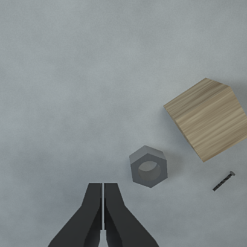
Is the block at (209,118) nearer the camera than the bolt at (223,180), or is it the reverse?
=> the block
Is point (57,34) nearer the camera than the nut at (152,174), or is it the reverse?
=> point (57,34)
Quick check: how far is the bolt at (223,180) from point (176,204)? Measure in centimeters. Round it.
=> 5 centimeters
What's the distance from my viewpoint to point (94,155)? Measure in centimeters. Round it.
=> 22 centimeters
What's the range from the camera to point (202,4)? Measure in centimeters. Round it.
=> 18 centimeters
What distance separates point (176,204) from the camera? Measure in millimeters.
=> 239 millimeters
